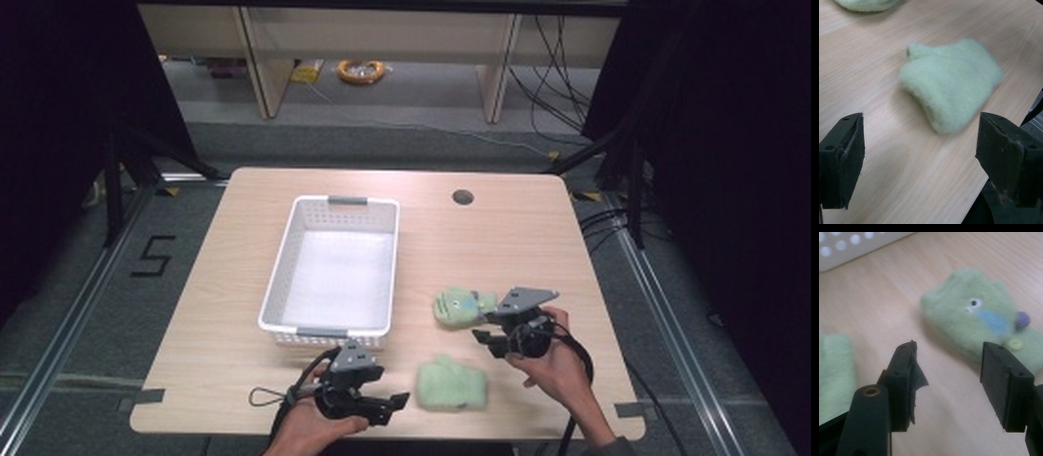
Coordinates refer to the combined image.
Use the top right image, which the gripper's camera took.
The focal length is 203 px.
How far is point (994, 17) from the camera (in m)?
0.29
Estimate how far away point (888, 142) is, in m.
0.15
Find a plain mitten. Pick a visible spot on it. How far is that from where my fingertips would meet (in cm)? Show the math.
Where the fingertips would meet: at (924, 123), depth ≈ 11.2 cm
Plain mitten: at (951, 84), depth ≈ 15.9 cm
Ahead = object depth - fingertip depth = 15.9 - 11.2 = 4.7 cm
Right of the fingertips ≈ 2.6 cm
Down from the fingertips ≈ -2.8 cm
Distance = sqrt(ahead^2 + right^2 + down^2) = sqrt(4.7^2 + 2.6^2 + (-2.8)^2) = 6.1 cm
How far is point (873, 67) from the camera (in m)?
0.18
